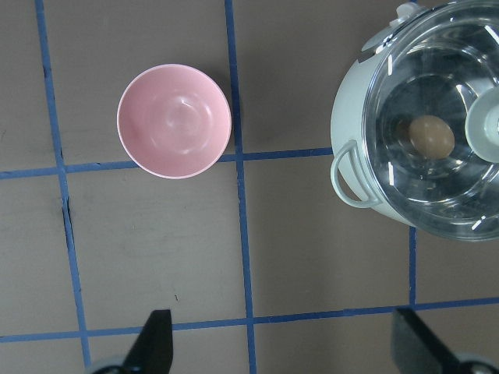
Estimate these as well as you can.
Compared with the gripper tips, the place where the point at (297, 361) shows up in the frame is lower.
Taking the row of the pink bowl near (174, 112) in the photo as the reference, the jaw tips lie below it.
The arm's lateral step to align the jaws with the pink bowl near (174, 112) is 0.11 meters left.
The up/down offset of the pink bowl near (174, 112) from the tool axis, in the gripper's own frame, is 0.12 meters up.
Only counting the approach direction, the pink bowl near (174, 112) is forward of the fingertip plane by 0.32 meters.
